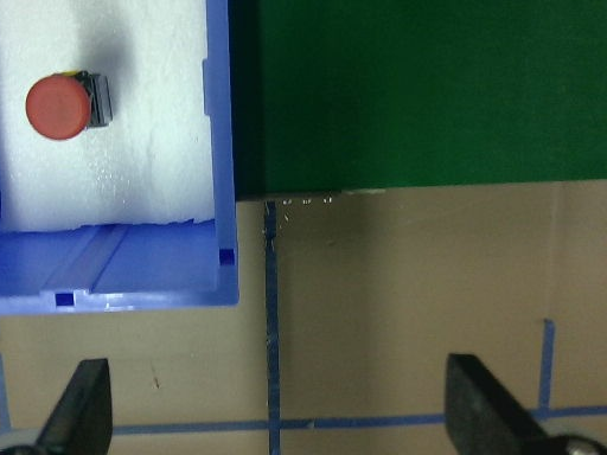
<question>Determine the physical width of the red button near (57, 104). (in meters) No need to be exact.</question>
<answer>0.04m</answer>
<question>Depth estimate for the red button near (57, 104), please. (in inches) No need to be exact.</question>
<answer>13in</answer>
